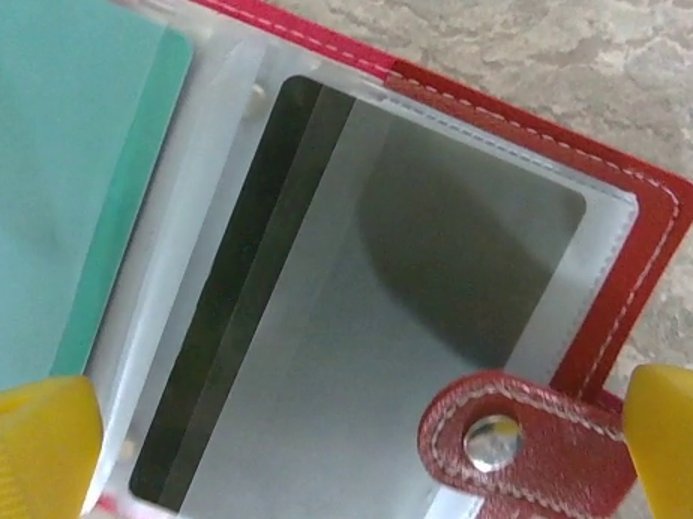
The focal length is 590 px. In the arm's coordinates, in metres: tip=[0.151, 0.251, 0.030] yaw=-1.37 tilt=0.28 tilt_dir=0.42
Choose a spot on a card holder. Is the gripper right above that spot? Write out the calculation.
Card holder: at (362, 233)
Going straight down, the gripper lands at: (365, 369)
Offset right in the picture ≈ 0.000 m
Offset up in the picture ≈ 0.025 m
Picture right, in the arm's axes = (cos(yaw), sin(yaw)) = (cos(-1.37), sin(-1.37)) = (0.199, -0.980)
Picture up, in the arm's axes = (-sin(yaw), cos(yaw)) = (0.980, 0.199)
Move = offset right × picture right + offset up × picture up = 0.000 × (0.199, -0.980) + 0.025 × (0.980, 0.199) = (0.025, 0.005) m
Goal = tip + move = (0.151, 0.251) + (0.025, 0.005) = (0.176, 0.256) m
Distance to move = √(0.025² + 0.005²) = 0.025 m
Lined up (within 0.02 m)? 0.025 ≥ 0.02, so no
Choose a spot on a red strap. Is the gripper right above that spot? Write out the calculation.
Red strap: at (569, 476)
Going straight down, the gripper lands at: (365, 369)
Offset right in the picture ≈ 0.034 m
Offset up in the picture ≈ -0.016 m
Picture right, in the arm's axes = (cos(yaw), sin(yaw)) = (cos(-1.37), sin(-1.37)) = (0.199, -0.980)
Picture up, in the arm's axes = (-sin(yaw), cos(yaw)) = (0.980, 0.199)
Move = offset right × picture right + offset up × picture up = 0.034 × (0.199, -0.980) + (-0.016) × (0.980, 0.199) = (-0.009, -0.037) m
Goal = tip + move = (0.151, 0.251) + (-0.009, -0.037) = (0.142, 0.214) m
Distance to move = √((-0.009)² + (-0.037)²) = 0.038 m
Lined up (within 0.02 m)? 0.038 ≥ 0.02, so no
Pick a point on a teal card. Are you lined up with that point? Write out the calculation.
Teal card: at (26, 93)
Going straight down, the gripper lands at: (365, 369)
Offset right in the picture ≈ -0.054 m
Offset up in the picture ≈ 0.050 m
Picture right, in the arm's axes = (cos(yaw), sin(yaw)) = (cos(-1.37), sin(-1.37)) = (0.199, -0.980)
Picture up, in the arm's axes = (-sin(yaw), cos(yaw)) = (0.980, 0.199)
Move = offset right × picture right + offset up × picture up = -0.054 × (0.199, -0.980) + 0.050 × (0.980, 0.199) = (0.038, 0.063) m
Goal = tip + move = (0.151, 0.251) + (0.038, 0.063) = (0.189, 0.314) m
Distance to move = √(0.038² + 0.063²) = 0.074 m
Lined up (within 0.02 m)? 0.074 ≥ 0.02, so no
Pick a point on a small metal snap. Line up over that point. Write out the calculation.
Small metal snap: at (492, 440)
Going straight down, the gripper lands at: (365, 369)
Offset right in the picture ≈ 0.021 m
Offset up in the picture ≈ -0.008 m
Picture right, in the arm's axes = (cos(yaw), sin(yaw)) = (cos(-1.37), sin(-1.37)) = (0.199, -0.980)
Picture up, in the arm's axes = (-sin(yaw), cos(yaw)) = (0.980, 0.199)
Move = offset right × picture right + offset up × picture up = 0.021 × (0.199, -0.980) + (-0.008) × (0.980, 0.199) = (-0.004, -0.022) m
Goal = tip + move = (0.151, 0.251) + (-0.004, -0.022) = (0.147, 0.229) m
Distance to move = √((-0.004)² + (-0.022)²) = 0.022 m
Already lined up (within 0.02 m)? 0.022 ≥ 0.02, so no
